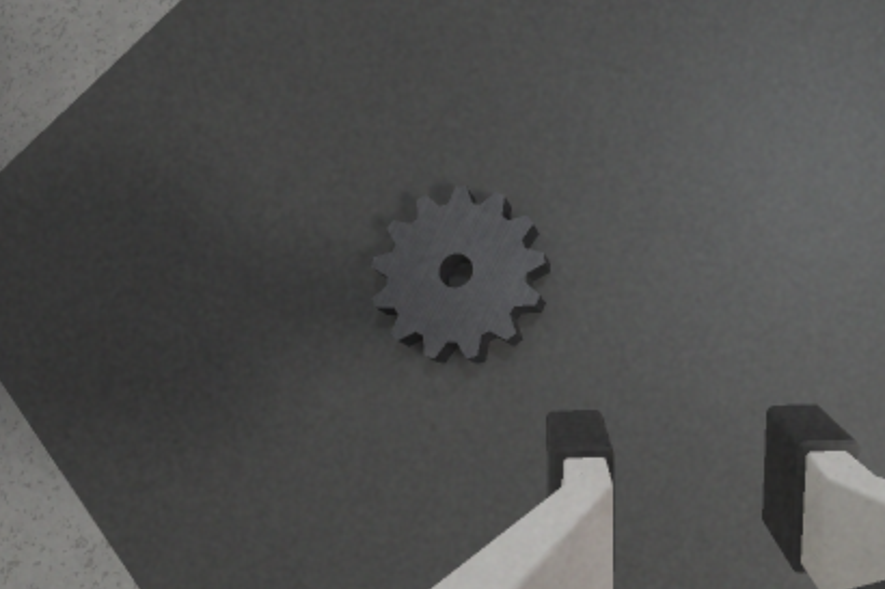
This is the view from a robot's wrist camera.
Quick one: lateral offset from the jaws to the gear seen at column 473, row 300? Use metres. Left 0.039 m
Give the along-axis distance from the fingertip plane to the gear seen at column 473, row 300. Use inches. 4.6 in
